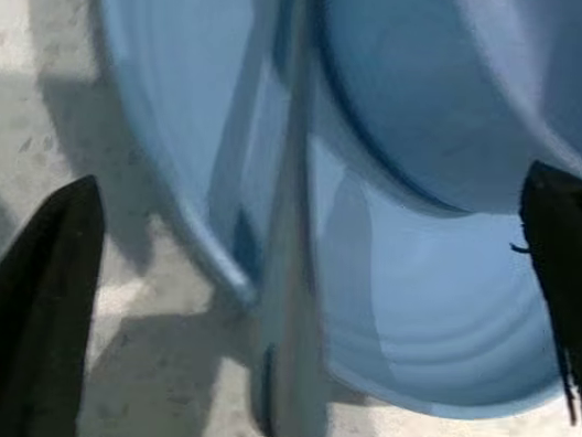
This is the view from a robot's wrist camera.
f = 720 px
is the plate @ <440, 347> further away than 400 millimetres from cam
Return a boolean.
False
Depth of the bowl @ <549, 38> from the viewer? Use millimeters.
About 250 millimetres.
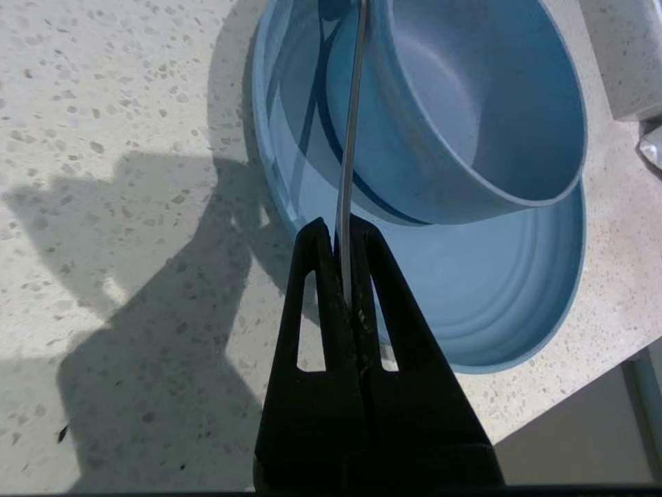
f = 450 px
is the spot at pixel <216, 108> further away than 90 millimetres from cam
Return a boolean.
True
Depth of the spot at pixel <166, 203> from the viewer? Use millimeters.
About 151 millimetres.
